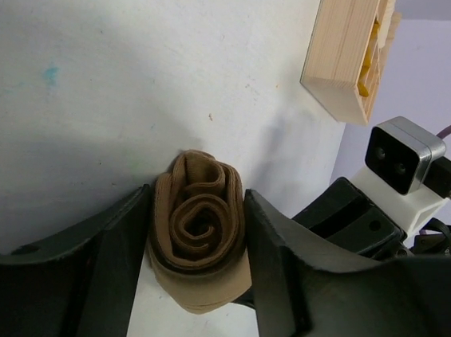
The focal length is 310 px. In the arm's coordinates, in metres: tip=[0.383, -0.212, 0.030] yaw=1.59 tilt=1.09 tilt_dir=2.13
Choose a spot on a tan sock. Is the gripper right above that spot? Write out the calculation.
Tan sock: at (196, 244)
Spot straight below the gripper: (194, 194)
Gap right in the image ≈ -0.015 m
Gap up in the image ≈ -0.016 m
Image right, in the arm's axes = (cos(yaw), sin(yaw)) = (cos(1.59), sin(1.59)) = (-0.019, 1.000)
Image up, in the arm's axes = (-sin(yaw), cos(yaw)) = (-1.000, -0.019)
Move = gap right × image right + gap up × image up = -0.015 × (-0.019, 1.000) + (-0.016) × (-1.000, -0.019) = (0.016, -0.015) m
New position = tip + move = (0.383, -0.212) + (0.016, -0.015) = (0.399, -0.227) m
Distance to move = √(0.016² + (-0.015)²) = 0.022 m
Lined up (within 0.02 m)? 0.022 ≥ 0.02, so no
